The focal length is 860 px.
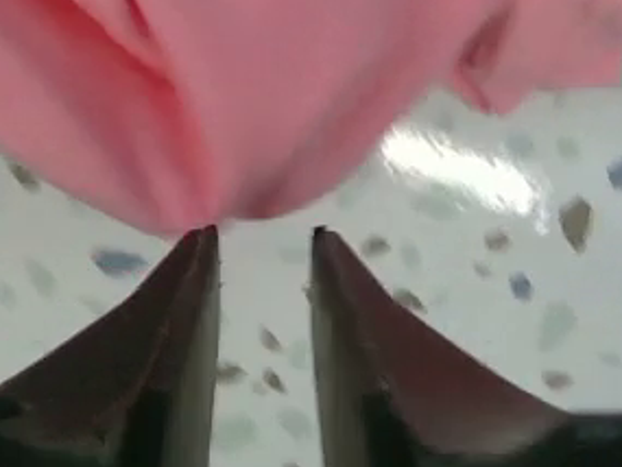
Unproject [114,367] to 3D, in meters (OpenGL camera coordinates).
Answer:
(-0.020, -0.013, -0.086)

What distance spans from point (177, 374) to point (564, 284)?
24.6 cm

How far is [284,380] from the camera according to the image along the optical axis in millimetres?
340

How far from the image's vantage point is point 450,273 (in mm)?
321

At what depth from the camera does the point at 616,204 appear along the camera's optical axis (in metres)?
0.309

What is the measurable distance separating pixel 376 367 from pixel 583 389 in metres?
0.274

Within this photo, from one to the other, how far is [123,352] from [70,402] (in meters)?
0.016

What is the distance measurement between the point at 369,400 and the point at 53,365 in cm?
3.2

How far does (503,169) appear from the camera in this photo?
30.4 centimetres

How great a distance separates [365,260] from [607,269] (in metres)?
0.088

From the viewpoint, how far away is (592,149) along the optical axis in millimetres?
301

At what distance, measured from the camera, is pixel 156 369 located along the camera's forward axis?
8.8cm

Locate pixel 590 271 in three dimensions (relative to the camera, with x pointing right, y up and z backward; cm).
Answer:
(10.1, -1.3, -32.0)

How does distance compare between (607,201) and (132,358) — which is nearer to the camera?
(132,358)

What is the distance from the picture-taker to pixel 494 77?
264 millimetres

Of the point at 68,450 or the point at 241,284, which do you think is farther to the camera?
the point at 241,284

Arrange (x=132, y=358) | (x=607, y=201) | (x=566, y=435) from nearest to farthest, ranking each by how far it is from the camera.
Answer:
(x=566, y=435)
(x=132, y=358)
(x=607, y=201)

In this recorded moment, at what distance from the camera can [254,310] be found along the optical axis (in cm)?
32.8

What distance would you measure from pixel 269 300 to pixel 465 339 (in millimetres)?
75

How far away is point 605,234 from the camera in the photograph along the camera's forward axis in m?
0.313

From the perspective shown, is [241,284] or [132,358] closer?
[132,358]

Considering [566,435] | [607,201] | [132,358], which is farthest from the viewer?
[607,201]

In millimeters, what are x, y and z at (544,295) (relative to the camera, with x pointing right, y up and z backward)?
(86, -22, -324)
